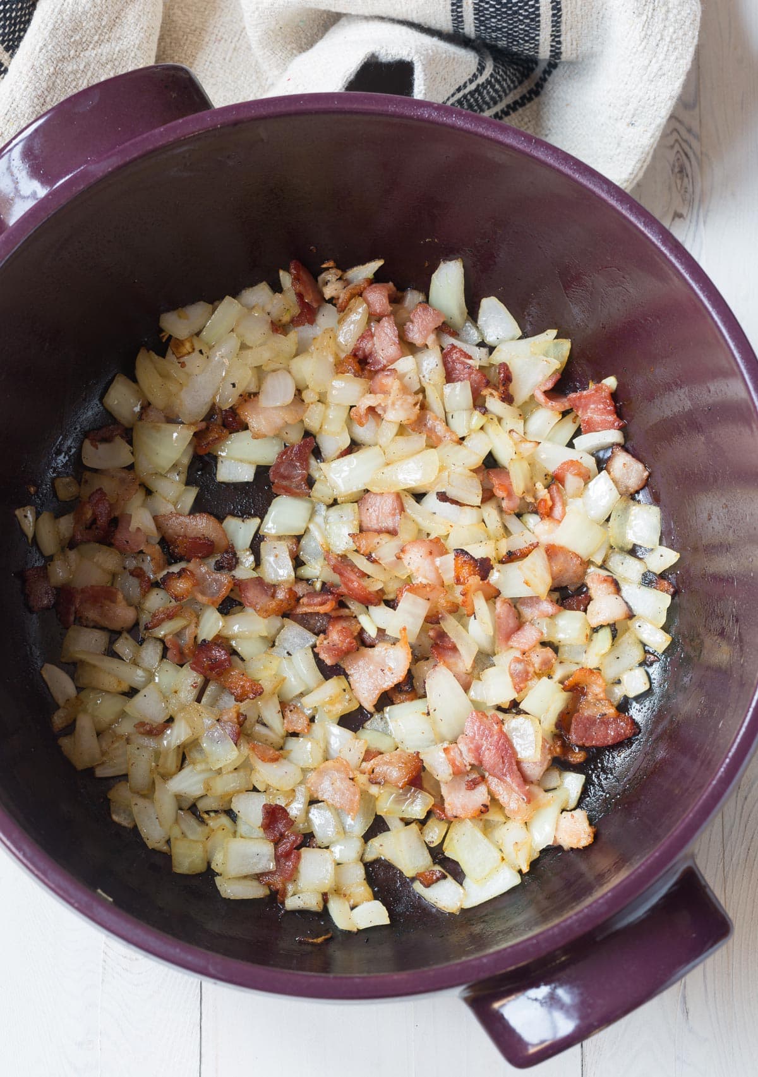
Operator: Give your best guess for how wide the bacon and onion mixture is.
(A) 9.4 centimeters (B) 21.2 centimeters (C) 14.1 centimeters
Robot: B
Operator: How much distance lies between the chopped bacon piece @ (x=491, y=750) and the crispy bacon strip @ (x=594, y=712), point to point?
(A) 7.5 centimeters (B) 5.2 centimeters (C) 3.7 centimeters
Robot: C
